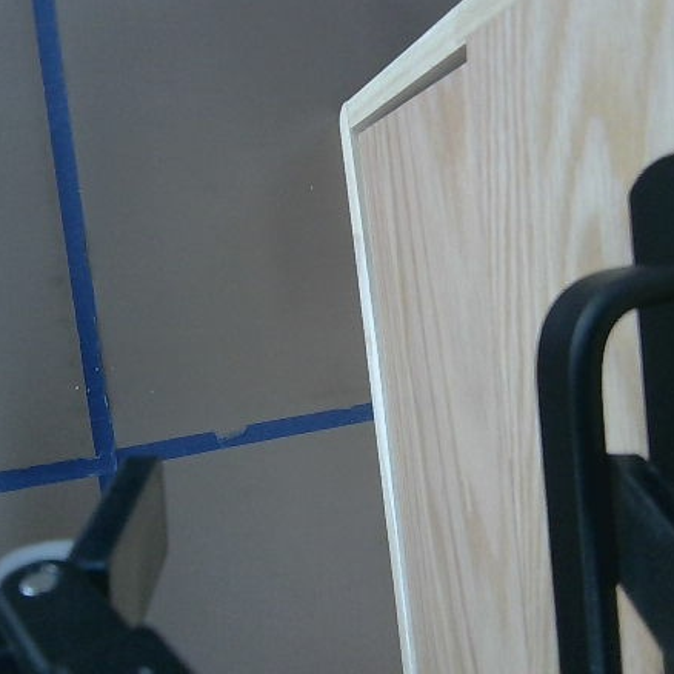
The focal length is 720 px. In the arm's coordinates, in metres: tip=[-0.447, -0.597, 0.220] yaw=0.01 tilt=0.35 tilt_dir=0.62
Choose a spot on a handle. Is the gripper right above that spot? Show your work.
Handle: at (576, 474)
Spot straight below the gripper: (238, 376)
Error right in the picture ≈ 0.030 m
Error up in the picture ≈ 0.005 m, after correcting for the viewing angle (in raw pixels, the point is below the landing spot)
Picture right, in the arm's axes = (cos(yaw), sin(yaw)) = (cos(0.01), sin(0.01)) = (1.000, 0.010)
Picture up, in the arm's axes = (-sin(yaw), cos(yaw)) = (-0.010, 1.000)
Move = error right * picture right + error up * picture up = 0.030 * (1.000, 0.010) + 0.005 * (-0.010, 1.000) = (0.030, 0.005) m
New position = tip + move = (-0.447, -0.597) + (0.030, 0.005) = (-0.417, -0.592) m
Distance to move = sqrt(0.030^2 + 0.005^2) = 0.030 m
Lined up (within 0.02 m)? 0.030 >= 0.02, so no
